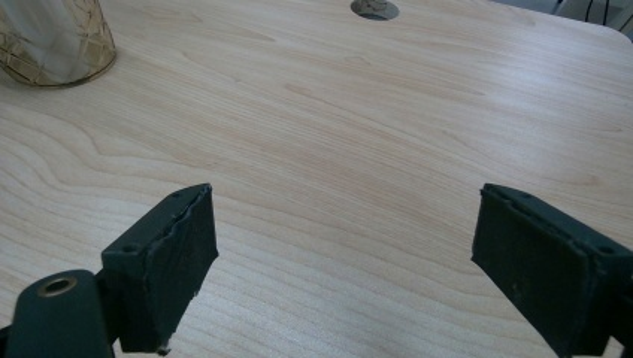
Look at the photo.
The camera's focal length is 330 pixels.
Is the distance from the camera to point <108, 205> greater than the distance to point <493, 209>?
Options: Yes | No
Yes
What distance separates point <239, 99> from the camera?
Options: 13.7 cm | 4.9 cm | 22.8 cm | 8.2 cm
22.8 cm
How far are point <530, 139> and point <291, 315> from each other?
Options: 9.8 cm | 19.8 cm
19.8 cm
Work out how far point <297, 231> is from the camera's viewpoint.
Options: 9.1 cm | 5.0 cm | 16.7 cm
16.7 cm
